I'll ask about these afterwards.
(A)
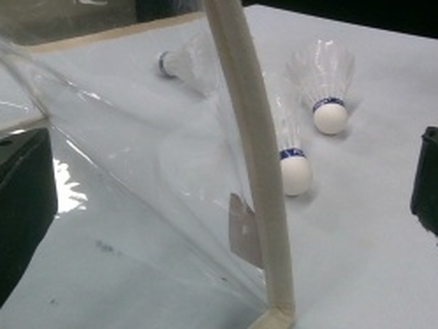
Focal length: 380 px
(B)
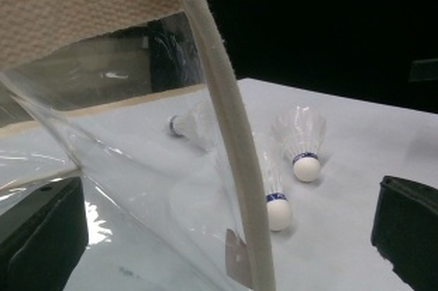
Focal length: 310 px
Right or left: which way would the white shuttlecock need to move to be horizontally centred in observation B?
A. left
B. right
A.
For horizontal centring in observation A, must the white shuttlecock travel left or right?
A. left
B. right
A.
